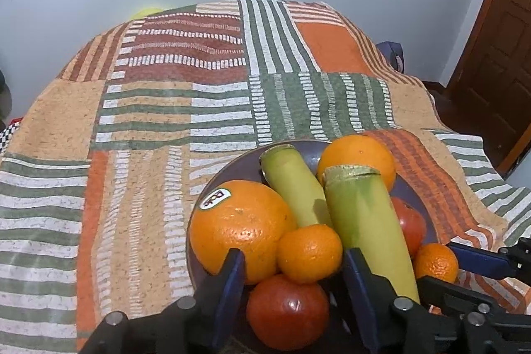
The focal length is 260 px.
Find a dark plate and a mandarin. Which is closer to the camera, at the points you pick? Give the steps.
Dark plate: pixel (235, 168), depth ~ 21.1 cm
Mandarin: pixel (309, 253), depth ~ 12.0 cm
Depths: 12.0 < 21.1
Closer: mandarin
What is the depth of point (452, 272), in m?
0.14
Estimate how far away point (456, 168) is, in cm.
26.3
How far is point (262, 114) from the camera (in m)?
0.31
